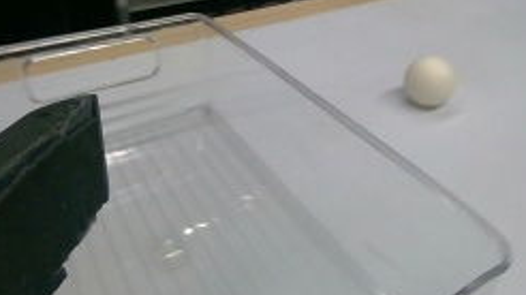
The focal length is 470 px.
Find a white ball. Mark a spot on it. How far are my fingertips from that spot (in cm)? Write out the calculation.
Where the fingertips would meet: pixel (330, 112), depth ≈ 11.4 cm
White ball: pixel (430, 82), depth ≈ 36.0 cm
Ahead = object depth − fingertip depth = 36.0 − 11.4 = 24.6 cm
Right of the fingertips ≈ 9.9 cm
Down from the fingertips ≈ -0.7 cm
Distance = √(ahead² + right² + down²) = √(24.6² + 9.9² + (-0.7)²) = 26.5 cm
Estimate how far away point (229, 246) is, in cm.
25.2
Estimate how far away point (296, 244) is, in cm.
25.4
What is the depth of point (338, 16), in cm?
55.2
